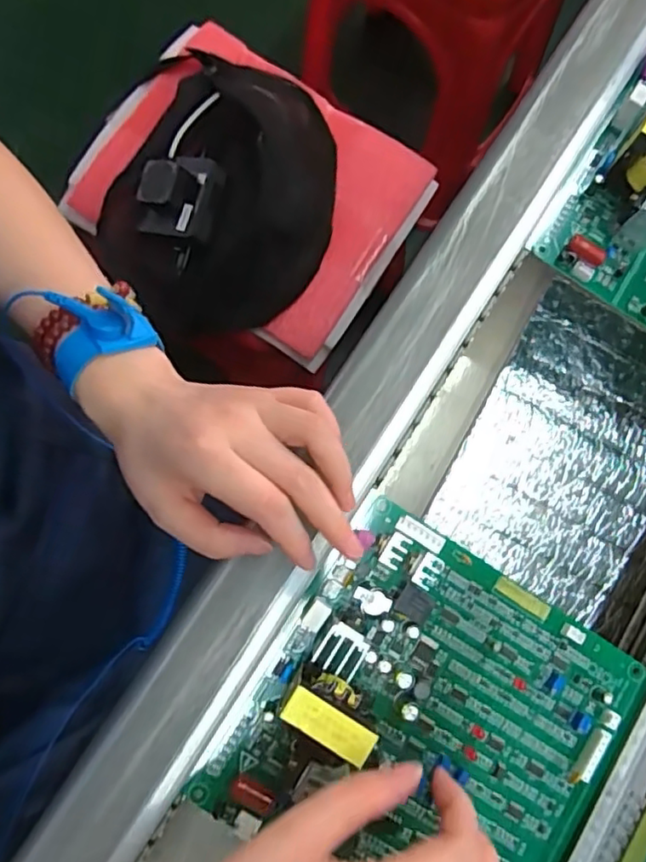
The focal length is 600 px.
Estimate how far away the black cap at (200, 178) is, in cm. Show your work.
Opposite edges: (200, 51), (200, 338)
Real span ~ 28.5 cm
Span in the image = 338 - 51 = 287 px
Distance from the camera = focal length * real span / span in the image = 600 * 28.5 / 287 = 59.6 cm
